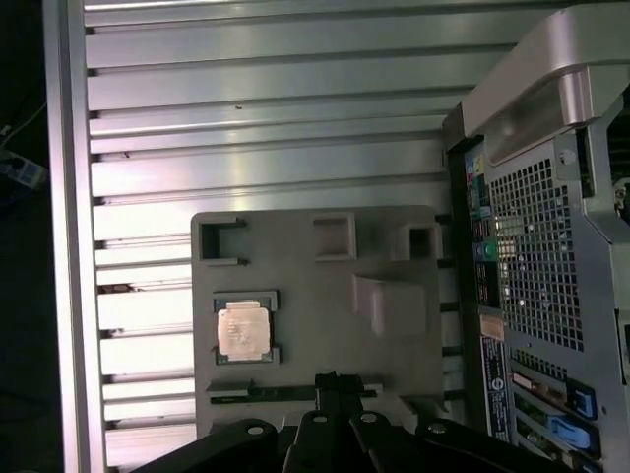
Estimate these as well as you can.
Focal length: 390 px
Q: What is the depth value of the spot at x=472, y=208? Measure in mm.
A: approximately 327 mm
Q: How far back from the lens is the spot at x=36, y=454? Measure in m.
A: approximately 1.14 m
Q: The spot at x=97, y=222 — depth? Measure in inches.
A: approximately 14 in
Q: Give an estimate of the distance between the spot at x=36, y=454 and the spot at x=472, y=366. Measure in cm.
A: approximately 135 cm
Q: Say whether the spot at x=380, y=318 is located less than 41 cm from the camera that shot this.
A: yes
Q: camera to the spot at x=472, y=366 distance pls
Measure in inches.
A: approximately 13 in
